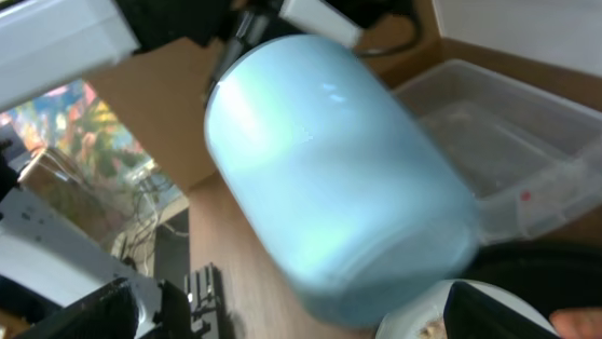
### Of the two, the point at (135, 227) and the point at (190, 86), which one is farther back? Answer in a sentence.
Of the point at (135, 227) and the point at (190, 86), the more remote from the camera is the point at (135, 227).

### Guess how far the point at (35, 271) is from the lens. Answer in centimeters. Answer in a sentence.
The depth at the point at (35, 271) is 31 cm.

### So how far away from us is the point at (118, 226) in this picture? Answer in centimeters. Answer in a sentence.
The point at (118, 226) has a depth from the camera of 281 cm.

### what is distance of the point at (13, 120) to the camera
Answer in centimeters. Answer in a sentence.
The camera is separated from the point at (13, 120) by 239 cm.

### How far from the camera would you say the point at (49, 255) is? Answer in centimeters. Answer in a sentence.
Measured from the camera, the point at (49, 255) is 31 cm away.

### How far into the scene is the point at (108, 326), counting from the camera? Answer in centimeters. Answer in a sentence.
Relative to the camera, the point at (108, 326) sits at a depth of 8 cm.

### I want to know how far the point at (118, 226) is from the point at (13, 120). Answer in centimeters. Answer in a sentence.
The straight-line distance between the point at (118, 226) and the point at (13, 120) is 107 cm.

